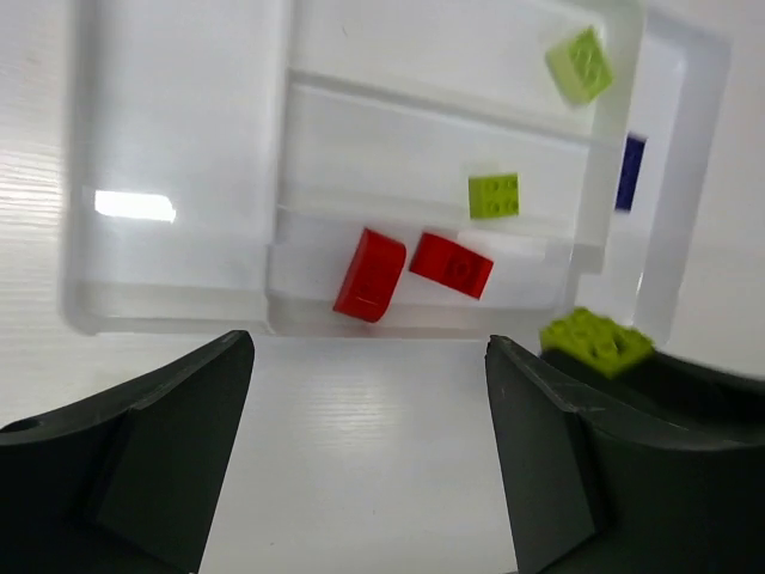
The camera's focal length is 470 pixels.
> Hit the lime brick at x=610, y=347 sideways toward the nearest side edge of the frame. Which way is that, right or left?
right
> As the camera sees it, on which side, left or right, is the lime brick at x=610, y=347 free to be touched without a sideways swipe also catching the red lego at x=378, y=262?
right
